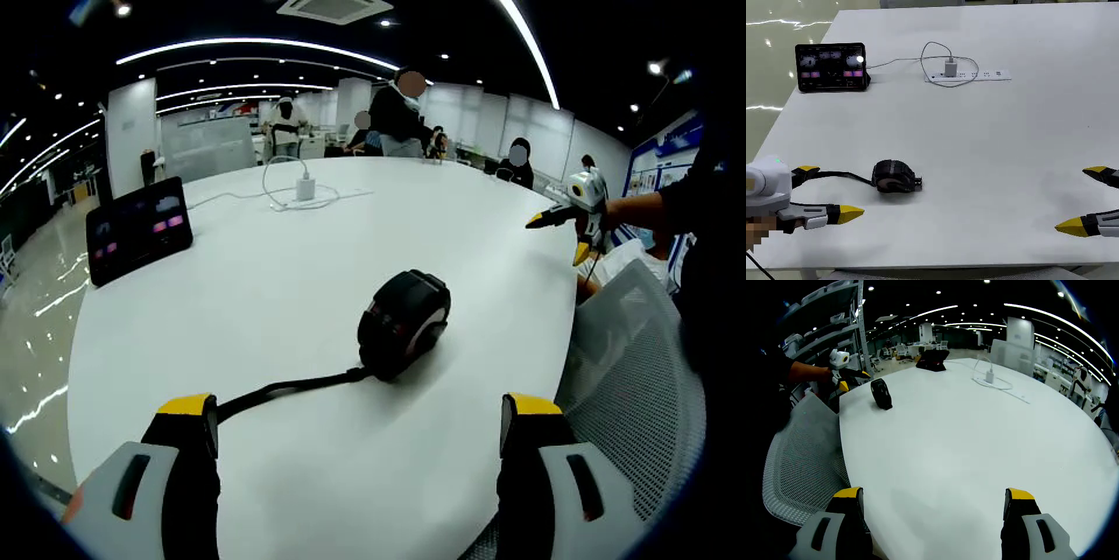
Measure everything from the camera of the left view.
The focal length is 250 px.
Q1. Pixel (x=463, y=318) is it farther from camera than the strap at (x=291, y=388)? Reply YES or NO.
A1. YES

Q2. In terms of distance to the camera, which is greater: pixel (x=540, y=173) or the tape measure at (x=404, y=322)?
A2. pixel (x=540, y=173)

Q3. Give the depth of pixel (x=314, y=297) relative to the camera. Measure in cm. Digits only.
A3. 29.7

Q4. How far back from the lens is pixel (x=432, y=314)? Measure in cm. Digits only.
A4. 18.2

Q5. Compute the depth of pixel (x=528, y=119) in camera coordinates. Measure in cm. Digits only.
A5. 343.7

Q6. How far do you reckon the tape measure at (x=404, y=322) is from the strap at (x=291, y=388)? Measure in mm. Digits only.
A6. 113

